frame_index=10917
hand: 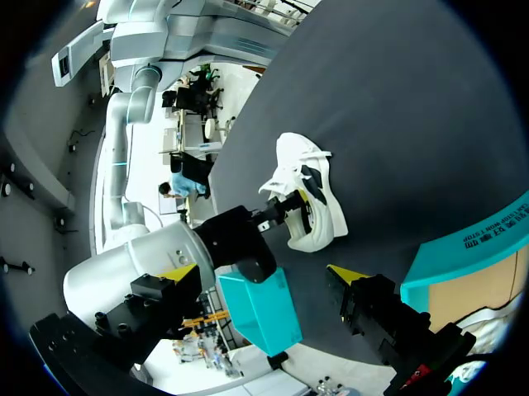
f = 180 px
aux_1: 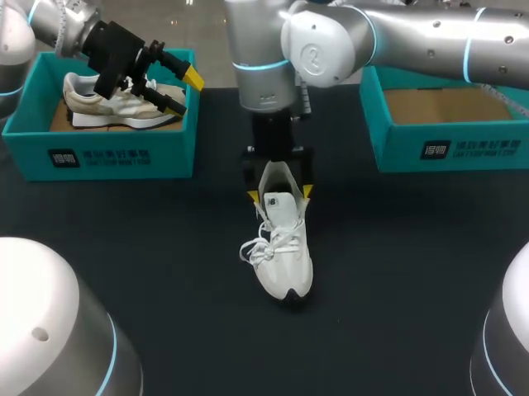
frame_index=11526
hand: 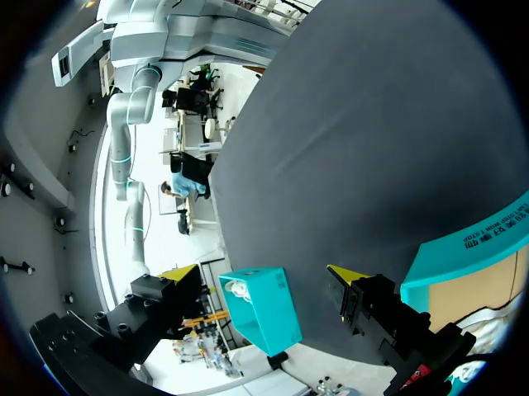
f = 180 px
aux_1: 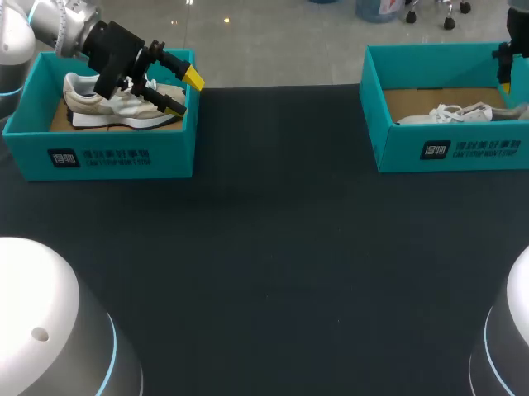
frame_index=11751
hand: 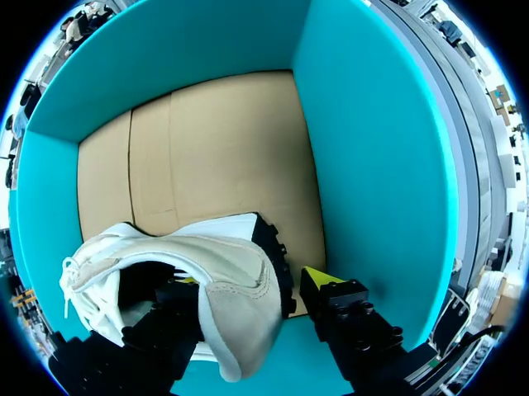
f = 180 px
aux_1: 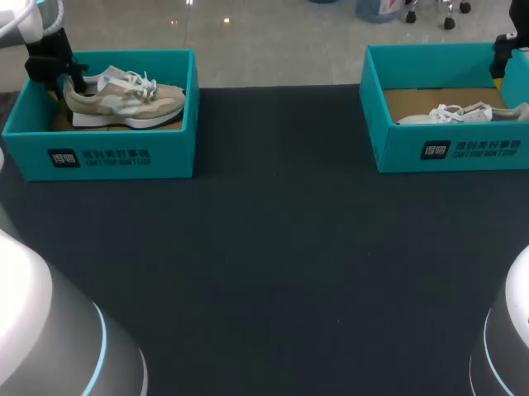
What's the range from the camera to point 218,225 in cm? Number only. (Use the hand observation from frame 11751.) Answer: 14.3
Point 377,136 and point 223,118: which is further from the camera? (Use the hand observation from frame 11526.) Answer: point 223,118
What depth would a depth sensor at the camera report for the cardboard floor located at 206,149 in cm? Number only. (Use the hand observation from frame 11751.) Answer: 16.2
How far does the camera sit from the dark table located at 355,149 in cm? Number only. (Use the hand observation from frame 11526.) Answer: 29.6
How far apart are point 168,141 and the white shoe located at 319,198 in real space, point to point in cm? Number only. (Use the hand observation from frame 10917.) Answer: 402.0
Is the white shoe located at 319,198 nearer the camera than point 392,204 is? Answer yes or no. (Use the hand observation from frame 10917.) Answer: No
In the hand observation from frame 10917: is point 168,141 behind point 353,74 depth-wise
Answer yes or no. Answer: Yes
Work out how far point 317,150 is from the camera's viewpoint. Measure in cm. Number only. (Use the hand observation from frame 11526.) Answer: 38.1
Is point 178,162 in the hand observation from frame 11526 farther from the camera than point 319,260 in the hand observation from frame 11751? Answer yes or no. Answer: Yes
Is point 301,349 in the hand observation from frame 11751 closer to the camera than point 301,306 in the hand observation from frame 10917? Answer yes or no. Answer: Yes
